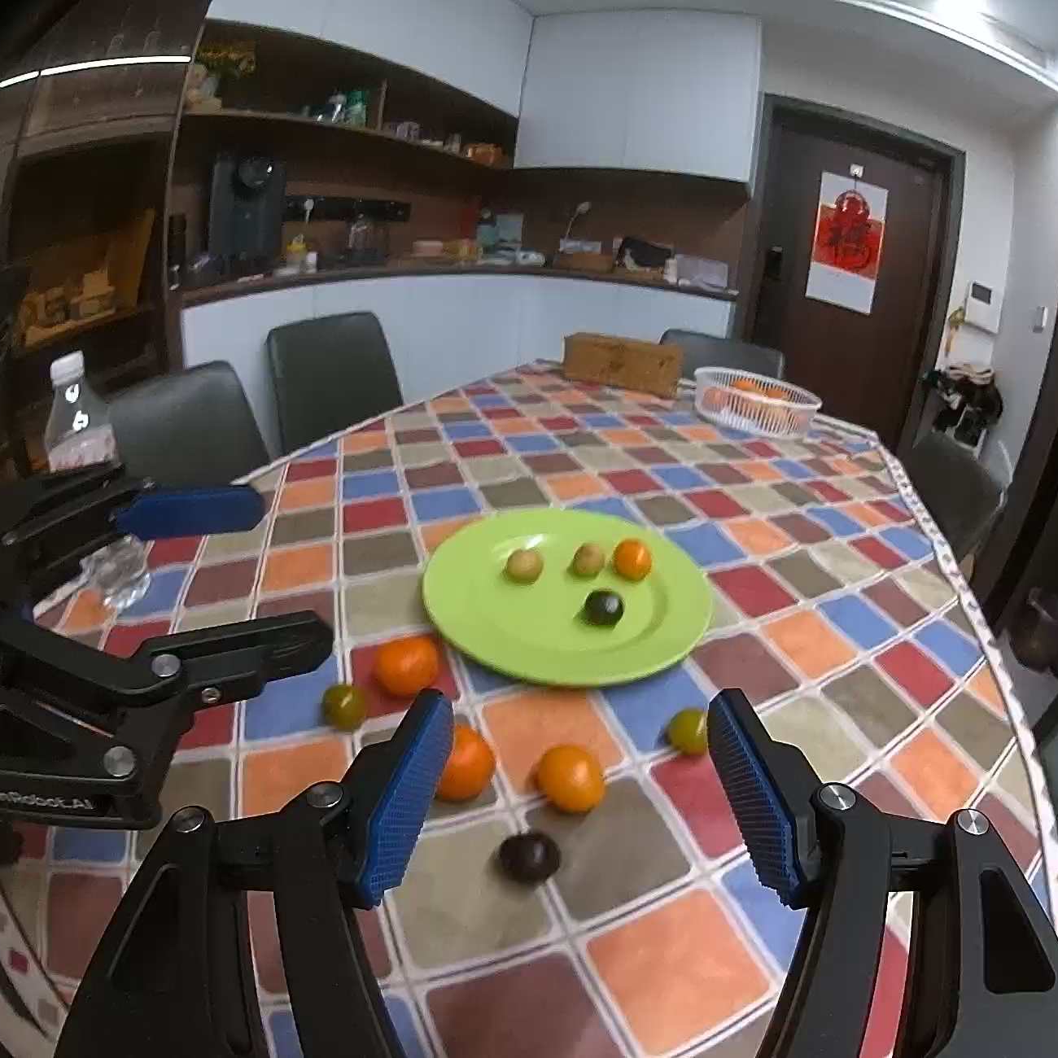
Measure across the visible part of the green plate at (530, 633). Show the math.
True span ≈ 21.4 cm
Opposite edges: (422, 590), (710, 605)
Apparent span = sqrt((710 - 422)^2 + (605 - 590)^2) = 288 px
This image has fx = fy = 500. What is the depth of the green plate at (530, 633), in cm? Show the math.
Distance = focal length * true span / apparent span = 500 * 21.4 / 288 = 37.2 cm
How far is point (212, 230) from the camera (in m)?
0.871
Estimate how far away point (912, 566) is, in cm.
50.5
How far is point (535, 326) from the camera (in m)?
2.025
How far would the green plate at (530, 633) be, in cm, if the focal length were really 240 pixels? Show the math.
Distance = focal length * true span / apparent span = 240 * 21.4 / 288 = 17.8 cm
